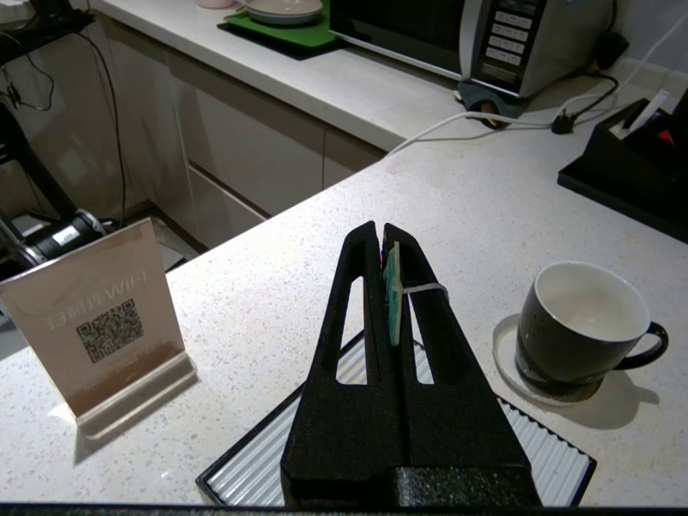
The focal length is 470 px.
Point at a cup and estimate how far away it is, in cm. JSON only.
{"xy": [585, 317], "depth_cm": 41.9}
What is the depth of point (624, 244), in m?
0.596
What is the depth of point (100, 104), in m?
1.526
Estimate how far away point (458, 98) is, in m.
0.894
